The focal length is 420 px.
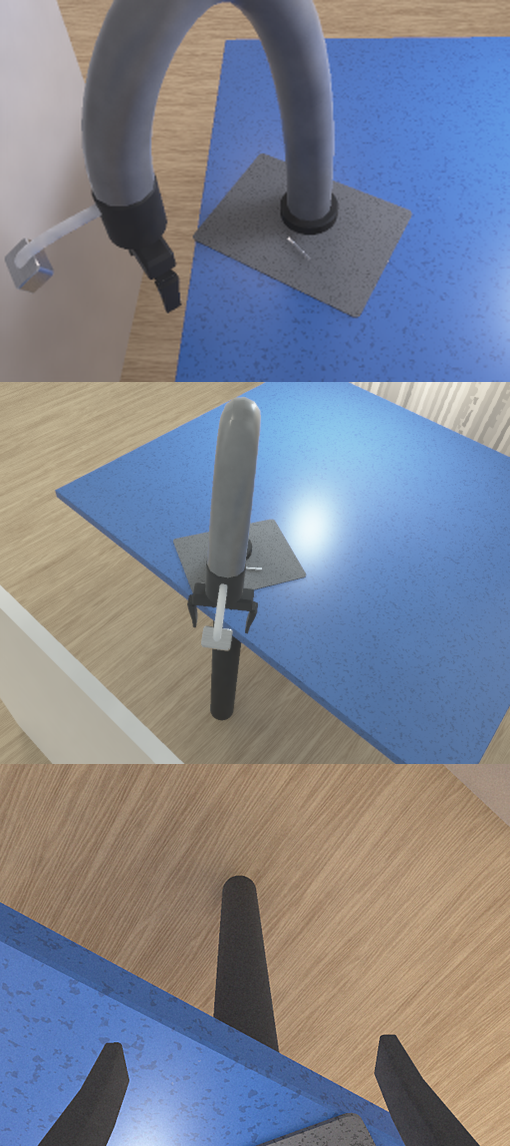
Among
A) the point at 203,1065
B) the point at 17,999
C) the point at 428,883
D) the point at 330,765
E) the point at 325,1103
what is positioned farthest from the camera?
the point at 428,883

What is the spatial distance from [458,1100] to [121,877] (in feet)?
4.49

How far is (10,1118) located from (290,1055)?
119.4 centimetres

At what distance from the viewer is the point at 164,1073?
231 millimetres

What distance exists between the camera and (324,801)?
1012 mm

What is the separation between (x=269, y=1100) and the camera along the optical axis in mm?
244

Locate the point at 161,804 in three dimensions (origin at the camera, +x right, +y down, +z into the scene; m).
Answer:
(-0.221, -0.357, 1.000)

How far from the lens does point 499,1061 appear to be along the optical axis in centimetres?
143.4

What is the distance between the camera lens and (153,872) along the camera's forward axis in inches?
42.34

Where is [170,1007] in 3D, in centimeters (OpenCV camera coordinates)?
(-4.6, 2.8, 22.8)

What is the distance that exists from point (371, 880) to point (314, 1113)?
0.95 meters

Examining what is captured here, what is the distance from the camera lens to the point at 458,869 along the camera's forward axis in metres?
1.11

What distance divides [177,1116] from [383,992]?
112.2 centimetres

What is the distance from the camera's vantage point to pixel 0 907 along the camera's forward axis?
20.5 centimetres

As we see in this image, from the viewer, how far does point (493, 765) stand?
762 millimetres

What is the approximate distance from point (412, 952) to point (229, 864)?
0.58 m

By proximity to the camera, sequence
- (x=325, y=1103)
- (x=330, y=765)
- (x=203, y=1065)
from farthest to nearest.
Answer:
(x=330, y=765)
(x=325, y=1103)
(x=203, y=1065)

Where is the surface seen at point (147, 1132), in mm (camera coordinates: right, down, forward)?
(-65, 107, 253)

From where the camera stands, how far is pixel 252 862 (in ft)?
3.53

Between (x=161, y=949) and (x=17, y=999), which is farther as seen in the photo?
(x=161, y=949)

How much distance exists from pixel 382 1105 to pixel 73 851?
129.5 centimetres

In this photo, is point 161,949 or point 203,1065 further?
point 161,949
